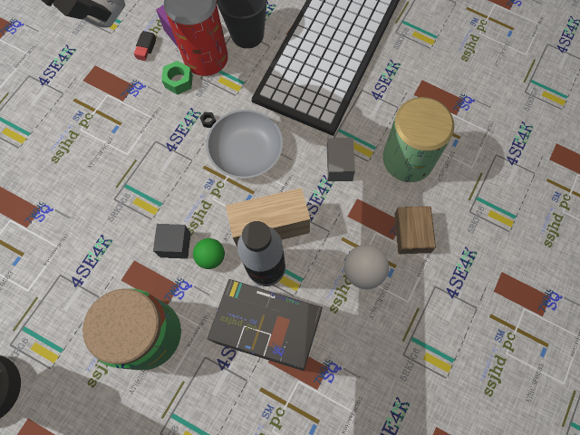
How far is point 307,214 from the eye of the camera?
64.1cm

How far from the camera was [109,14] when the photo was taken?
0.52 m

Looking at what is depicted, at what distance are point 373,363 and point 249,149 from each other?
1.101 feet

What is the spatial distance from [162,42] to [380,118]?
348 millimetres

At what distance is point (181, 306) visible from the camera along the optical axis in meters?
0.67

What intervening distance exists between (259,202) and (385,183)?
0.19 metres

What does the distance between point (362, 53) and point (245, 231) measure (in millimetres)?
375

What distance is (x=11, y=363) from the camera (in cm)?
64.5

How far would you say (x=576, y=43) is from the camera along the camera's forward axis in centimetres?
78.3

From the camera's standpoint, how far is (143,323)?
566mm

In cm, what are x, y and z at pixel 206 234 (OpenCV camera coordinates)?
(-11.1, 2.2, 70.1)

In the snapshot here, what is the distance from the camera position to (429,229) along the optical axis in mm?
663

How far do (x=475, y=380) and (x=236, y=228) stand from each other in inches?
13.87

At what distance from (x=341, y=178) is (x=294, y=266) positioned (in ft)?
0.45

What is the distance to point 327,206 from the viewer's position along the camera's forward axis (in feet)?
2.33

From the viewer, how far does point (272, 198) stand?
2.129 ft

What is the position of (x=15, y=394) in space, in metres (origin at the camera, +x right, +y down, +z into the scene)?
(-0.321, 0.208, 0.633)

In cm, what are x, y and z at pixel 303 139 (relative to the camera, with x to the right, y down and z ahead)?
(1.9, -11.2, 74.2)
